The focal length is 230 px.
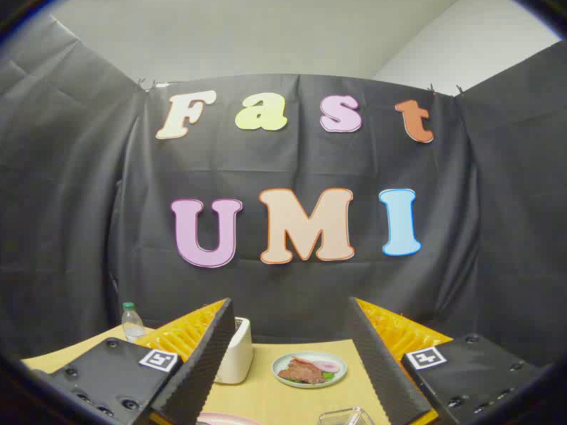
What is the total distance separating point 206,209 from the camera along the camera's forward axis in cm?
92.7

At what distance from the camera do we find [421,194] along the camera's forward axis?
0.89 metres

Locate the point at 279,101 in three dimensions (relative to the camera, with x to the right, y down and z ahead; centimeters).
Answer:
(-2.5, -64.2, 104.8)

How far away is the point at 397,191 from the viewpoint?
0.90 meters

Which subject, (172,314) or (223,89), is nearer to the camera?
(172,314)

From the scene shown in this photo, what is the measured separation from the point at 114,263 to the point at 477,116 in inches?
80.34

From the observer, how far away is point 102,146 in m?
0.90

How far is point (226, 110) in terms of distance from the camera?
1.04 meters

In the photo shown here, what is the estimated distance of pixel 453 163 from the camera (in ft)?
2.92

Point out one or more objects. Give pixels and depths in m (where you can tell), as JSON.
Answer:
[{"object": "yellow table", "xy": [291, 403]}, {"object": "white container", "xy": [235, 360], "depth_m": 0.439}, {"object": "small clear bottle", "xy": [133, 321]}, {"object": "pale green dish", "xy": [284, 374], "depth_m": 0.471}]

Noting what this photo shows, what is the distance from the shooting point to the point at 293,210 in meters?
0.91

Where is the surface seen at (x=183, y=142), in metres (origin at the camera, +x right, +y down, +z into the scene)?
(-0.488, -0.386, 1.007)

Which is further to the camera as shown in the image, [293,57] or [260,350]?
[293,57]

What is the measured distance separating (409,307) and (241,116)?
124.6 centimetres

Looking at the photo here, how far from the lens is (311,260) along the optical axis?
2.824 feet

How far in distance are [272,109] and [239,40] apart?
5.011ft

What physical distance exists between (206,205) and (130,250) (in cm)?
44.7
